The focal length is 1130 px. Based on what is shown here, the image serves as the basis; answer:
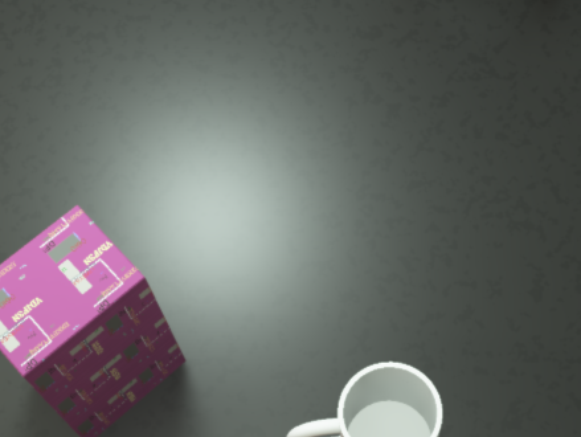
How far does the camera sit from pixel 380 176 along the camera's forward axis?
90.0cm

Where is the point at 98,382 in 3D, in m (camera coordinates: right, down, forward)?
(-0.126, 0.108, 0.759)

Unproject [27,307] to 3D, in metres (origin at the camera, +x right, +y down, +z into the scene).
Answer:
(-0.158, 0.054, 0.694)

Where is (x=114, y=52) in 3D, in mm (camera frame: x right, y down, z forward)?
(-147, -139, 967)

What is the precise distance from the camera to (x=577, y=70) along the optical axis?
0.93 meters

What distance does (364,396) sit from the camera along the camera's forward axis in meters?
0.79

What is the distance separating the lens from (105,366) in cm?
74.8

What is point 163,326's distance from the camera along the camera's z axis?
2.527 feet

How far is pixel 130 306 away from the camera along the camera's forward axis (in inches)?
28.02

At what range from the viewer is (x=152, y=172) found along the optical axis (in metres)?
0.92

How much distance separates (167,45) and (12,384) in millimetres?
309

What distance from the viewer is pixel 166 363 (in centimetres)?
82.1

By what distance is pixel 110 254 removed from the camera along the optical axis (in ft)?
2.31
